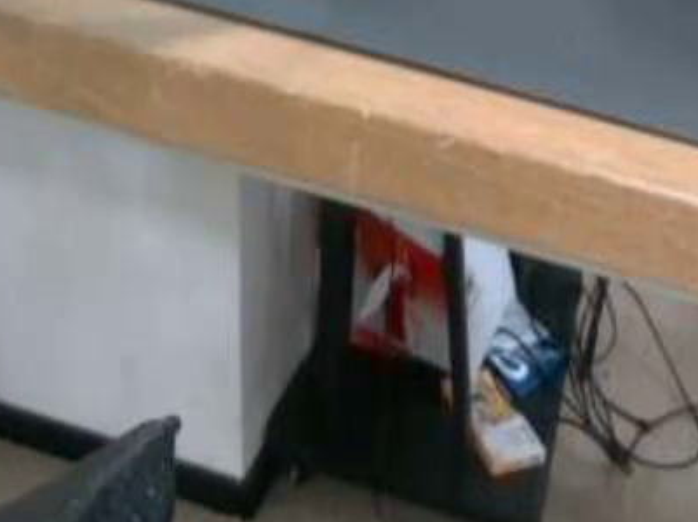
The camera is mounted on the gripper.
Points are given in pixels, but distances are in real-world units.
Q1. The spot at (x=60, y=244) from the spot at (x=23, y=355), distance?
A1. Approximately 0.18 meters.

Q2. Tell me the distance between the camera and the spot at (x=599, y=354).
A2. Approximately 1.67 meters.

Q3. please estimate depth for the spot at (x=23, y=355)
A3. Approximately 1.32 meters.

